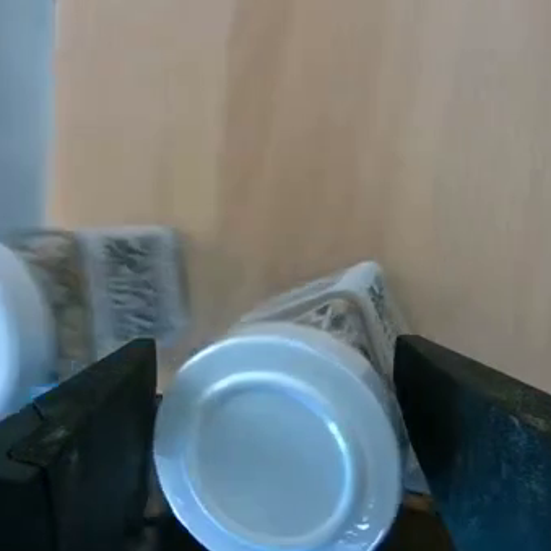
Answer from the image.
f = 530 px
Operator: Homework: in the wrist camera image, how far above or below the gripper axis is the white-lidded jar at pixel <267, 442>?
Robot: 0.1 centimetres down
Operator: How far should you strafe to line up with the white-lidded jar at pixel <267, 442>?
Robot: 0.4 centimetres to the left
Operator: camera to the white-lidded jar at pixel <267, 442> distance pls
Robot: About 8.6 centimetres
